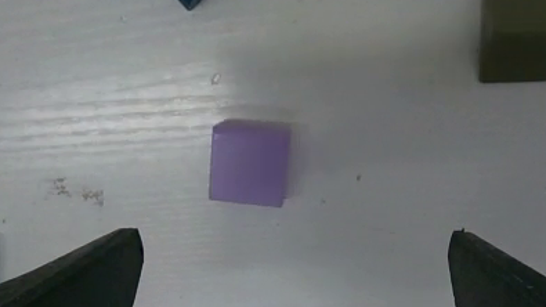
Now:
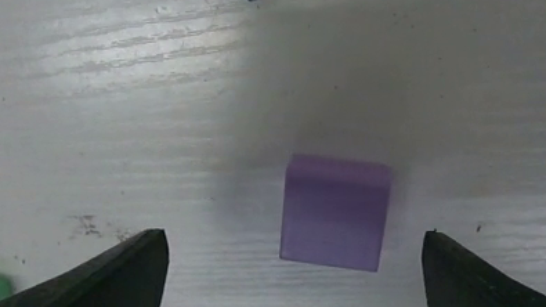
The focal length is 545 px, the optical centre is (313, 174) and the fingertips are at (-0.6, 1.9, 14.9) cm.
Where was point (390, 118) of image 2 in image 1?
[288, 94]
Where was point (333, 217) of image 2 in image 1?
[248, 164]
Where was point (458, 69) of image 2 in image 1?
[334, 58]
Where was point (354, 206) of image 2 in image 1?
[265, 157]
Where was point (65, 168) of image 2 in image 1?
[44, 139]
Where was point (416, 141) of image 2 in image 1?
[309, 111]
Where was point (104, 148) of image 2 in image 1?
[75, 123]
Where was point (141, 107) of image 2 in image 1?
[104, 90]
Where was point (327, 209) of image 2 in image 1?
[243, 158]
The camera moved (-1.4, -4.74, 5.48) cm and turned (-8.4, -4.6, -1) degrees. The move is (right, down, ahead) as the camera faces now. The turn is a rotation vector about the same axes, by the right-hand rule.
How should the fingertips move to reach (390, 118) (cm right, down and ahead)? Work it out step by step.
Match in image 1: (288, 94)
Lens distortion: small
Corrected for the turn = (288, 94) rotated by (8.4, 4.6, 1) degrees = (334, 10)
Disparity in y = 10 − 118 = -108 px
Pixels from centre = 10 − 174 = -164 px
Depth = (focal length × move down − pixels from centre × move ahead) ÷ disparity = (545 × (-4.74) − (-164) × 5.48) ÷ (-108) = (-2583.3 − (-898.72)) ÷ (-108) = -1684.58 ÷ (-108) = 15.6 cm
Right of the camera = (x − centre x) × depth ÷ focal length = (390 − 313) × 15.6 ÷ 545 = 2.2 cm
Down from the camera = (y − centre y) × depth ÷ focal length = (118 − 174) × 15.6 ÷ 545 = -1.6 cm
From the fingertips = (right, down, depth) − fingertips = (2.2, -1.6, 15.6) − (-0.6, 1.9, 14.9) = (2.8, -3.5, 0.7) cm
Is that point where the fingertips would close? no
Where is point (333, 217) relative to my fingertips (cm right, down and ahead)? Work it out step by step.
Match in image 1: (248, 164)
Lens distortion: small
Corrected for the turn = (248, 164) rotated by (8.4, 4.6, 1) degrees = (292, 83)
Disparity in y = 83 − 217 = -134 px
Pixels from centre = 83 − 174 = -91 px
Depth = (focal length × move down − pixels from centre × move ahead) ÷ disparity = (545 × (-4.74) − (-91) × 5.48) ÷ (-134) = (-2583.3 − (-498.68)) ÷ (-134) = -2084.62 ÷ (-134) = 15.6 cm
Right of the camera = (x − centre x) × depth ÷ focal length = (333 − 313) × 15.6 ÷ 545 = 0.6 cm
Down from the camera = (y − centre y) × depth ÷ focal length = (217 − 174) × 15.6 ÷ 545 = 1.2 cm
From the fingertips = (right, down, depth) − fingertips = (0.6, 1.2, 15.6) − (-0.6, 1.9, 14.9) = (1.2, -0.7, 0.7) cm
Is that point where the fingertips would close? maybe
